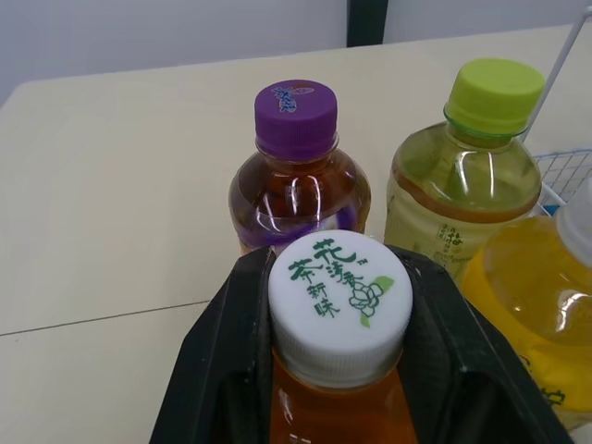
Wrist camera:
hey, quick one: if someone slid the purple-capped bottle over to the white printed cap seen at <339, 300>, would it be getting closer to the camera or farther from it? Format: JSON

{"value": "closer"}

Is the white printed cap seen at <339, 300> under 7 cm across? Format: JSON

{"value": true}

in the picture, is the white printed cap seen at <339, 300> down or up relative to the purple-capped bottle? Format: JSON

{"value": "down"}

